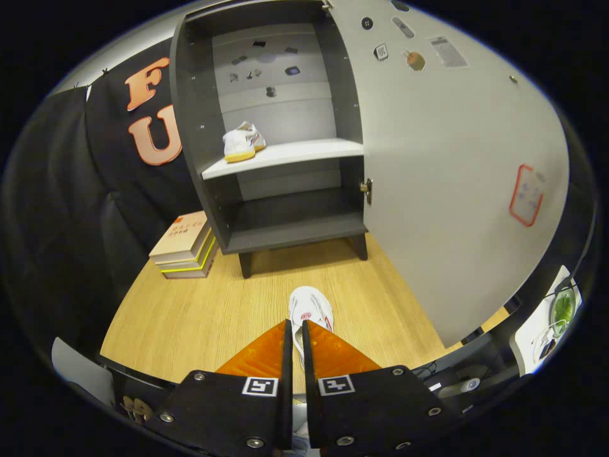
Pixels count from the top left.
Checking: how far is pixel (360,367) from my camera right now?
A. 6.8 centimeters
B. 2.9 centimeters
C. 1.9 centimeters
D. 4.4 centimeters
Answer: A. 6.8 centimeters
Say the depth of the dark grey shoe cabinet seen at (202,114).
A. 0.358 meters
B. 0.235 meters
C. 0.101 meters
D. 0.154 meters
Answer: A. 0.358 meters
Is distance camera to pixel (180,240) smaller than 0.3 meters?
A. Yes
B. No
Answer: B. No
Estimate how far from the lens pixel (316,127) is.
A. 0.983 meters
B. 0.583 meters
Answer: B. 0.583 meters
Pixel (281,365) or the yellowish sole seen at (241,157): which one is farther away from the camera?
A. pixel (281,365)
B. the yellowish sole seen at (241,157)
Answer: B. the yellowish sole seen at (241,157)
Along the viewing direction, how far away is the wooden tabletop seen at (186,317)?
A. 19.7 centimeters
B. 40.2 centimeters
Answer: B. 40.2 centimeters
